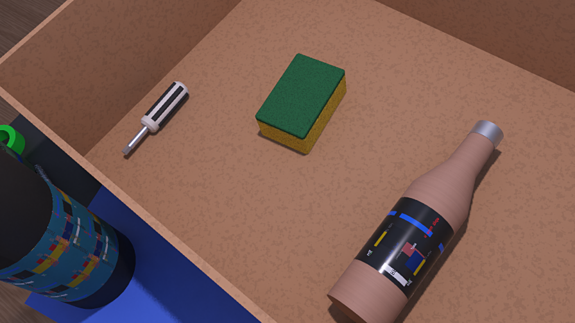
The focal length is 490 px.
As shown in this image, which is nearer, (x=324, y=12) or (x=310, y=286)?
(x=310, y=286)

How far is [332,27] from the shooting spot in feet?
2.061

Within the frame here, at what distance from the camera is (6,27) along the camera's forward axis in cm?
202.8

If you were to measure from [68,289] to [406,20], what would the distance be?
486 mm

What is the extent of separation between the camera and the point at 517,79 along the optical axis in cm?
55.3

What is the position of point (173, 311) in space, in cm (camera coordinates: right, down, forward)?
(-11.5, 15.2, 49.9)

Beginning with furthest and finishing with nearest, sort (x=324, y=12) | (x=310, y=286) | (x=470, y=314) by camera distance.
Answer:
(x=324, y=12), (x=310, y=286), (x=470, y=314)

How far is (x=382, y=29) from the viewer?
615mm

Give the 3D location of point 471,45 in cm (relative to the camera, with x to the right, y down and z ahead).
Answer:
(21.8, -13.7, 58.2)

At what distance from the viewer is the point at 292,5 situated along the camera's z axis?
2.153 feet

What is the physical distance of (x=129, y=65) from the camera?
0.578 meters

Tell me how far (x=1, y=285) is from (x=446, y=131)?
58.44 inches

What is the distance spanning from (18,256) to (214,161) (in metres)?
0.239

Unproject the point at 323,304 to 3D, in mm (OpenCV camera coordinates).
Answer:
(34, 139, 475)

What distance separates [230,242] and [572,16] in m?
0.401

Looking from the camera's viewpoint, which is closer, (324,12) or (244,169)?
(244,169)

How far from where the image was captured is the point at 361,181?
52.7 centimetres

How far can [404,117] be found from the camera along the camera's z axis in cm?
55.3

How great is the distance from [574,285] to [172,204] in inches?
16.09

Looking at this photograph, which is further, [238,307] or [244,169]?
[244,169]

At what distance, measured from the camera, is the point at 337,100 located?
22.27 inches

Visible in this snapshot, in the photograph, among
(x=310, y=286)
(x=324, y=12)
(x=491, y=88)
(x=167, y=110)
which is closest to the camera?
(x=310, y=286)

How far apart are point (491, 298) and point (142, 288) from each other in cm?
34.5
